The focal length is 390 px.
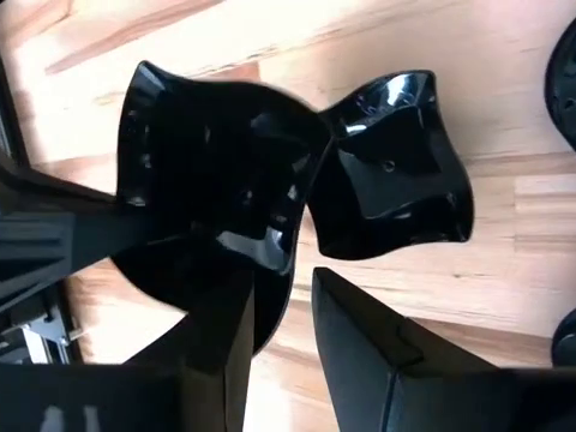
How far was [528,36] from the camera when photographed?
0.19m

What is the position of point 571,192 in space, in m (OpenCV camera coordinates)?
(0.135, -0.011, 0.197)

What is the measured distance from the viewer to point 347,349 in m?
0.08

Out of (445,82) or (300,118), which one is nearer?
(300,118)

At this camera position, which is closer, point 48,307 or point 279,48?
point 279,48

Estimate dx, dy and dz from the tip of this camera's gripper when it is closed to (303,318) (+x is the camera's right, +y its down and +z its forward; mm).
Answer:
(11, 59, 191)

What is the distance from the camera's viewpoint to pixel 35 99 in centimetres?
42.6

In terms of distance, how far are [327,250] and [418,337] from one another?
0.16m

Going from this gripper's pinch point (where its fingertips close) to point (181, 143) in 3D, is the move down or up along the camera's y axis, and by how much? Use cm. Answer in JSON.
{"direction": "up", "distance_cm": 4.9}

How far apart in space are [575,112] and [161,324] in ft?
1.24

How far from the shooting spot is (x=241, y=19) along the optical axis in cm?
26.2

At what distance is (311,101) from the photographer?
25.2cm

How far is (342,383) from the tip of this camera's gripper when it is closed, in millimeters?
33

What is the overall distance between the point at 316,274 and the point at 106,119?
0.34 metres

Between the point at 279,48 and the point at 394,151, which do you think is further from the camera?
the point at 279,48

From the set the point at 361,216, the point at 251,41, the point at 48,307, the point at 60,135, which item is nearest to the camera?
the point at 361,216

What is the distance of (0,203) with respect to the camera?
118 mm

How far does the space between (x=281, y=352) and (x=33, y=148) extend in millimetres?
396

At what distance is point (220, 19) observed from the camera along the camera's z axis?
270mm

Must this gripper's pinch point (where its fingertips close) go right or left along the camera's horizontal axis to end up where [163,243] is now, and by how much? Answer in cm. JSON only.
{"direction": "left", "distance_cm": 5.4}

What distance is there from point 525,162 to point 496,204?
25mm

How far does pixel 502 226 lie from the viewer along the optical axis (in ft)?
0.71

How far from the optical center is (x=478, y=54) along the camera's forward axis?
0.20 metres

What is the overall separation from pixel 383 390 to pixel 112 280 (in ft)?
1.42

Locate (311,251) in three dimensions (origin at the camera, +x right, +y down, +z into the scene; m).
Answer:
(0.016, 0.025, 0.282)

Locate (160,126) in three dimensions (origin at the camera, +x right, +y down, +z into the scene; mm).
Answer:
(-50, -35, 148)

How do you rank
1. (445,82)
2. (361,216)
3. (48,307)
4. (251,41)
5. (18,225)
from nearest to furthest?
1. (18,225)
2. (445,82)
3. (361,216)
4. (251,41)
5. (48,307)
